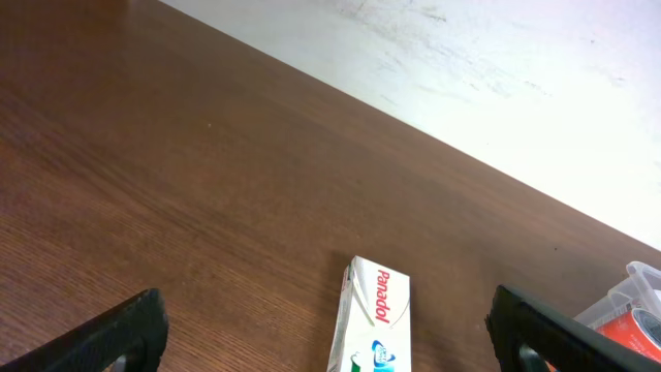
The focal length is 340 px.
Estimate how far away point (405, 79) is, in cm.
56.5
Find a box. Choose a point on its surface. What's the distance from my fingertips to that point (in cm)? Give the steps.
Where the fingertips would meet: pixel (328, 305), depth ≈ 9.5 cm
Box: pixel (370, 347), depth ≈ 22.3 cm
Forward = object depth - fingertip depth = 22.3 - 9.5 = 12.8 cm
Right of the fingertips ≈ 2.7 cm
Down from the fingertips ≈ 7.4 cm
Distance = √(forward² + right² + down²) = √(12.8² + 2.7² + 7.4²) = 15.0 cm
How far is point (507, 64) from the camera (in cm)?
50.8
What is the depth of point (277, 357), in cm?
22.5
